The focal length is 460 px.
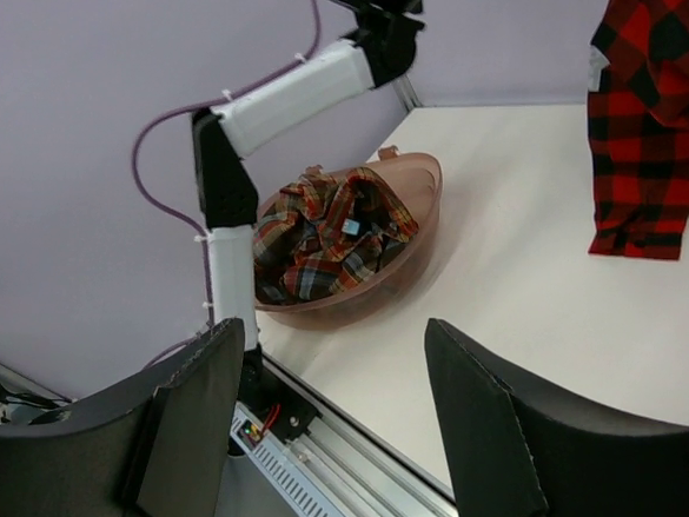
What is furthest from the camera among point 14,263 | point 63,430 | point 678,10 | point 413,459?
point 14,263

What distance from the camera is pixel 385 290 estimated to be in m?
0.719

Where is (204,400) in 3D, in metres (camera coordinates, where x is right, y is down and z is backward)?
(-0.032, 0.033, -0.105)

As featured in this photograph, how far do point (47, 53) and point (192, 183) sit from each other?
30.7 cm

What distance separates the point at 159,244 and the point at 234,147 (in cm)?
45.8

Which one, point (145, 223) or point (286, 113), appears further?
point (145, 223)

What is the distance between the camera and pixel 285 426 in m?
0.690

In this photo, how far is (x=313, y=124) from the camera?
1.050 meters

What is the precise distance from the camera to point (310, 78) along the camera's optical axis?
0.510 meters

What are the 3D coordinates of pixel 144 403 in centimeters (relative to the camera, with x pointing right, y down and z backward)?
(-3.5, 2.6, -8.0)

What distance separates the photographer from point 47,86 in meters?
0.716

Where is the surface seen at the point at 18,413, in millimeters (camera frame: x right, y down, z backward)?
(-777, 370, -1071)

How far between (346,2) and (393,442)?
53.0 cm

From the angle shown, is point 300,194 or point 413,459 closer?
point 413,459

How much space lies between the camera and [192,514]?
97 mm

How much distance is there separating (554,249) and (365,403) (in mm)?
357

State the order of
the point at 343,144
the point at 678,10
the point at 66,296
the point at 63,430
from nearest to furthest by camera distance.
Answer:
the point at 63,430 → the point at 678,10 → the point at 66,296 → the point at 343,144

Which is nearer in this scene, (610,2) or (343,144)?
(610,2)

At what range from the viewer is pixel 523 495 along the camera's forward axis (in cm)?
7.1

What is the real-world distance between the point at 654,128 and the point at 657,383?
319 millimetres

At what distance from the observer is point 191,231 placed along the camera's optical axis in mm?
922

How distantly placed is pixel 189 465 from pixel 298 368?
696mm

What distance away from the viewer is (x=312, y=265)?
0.771 m
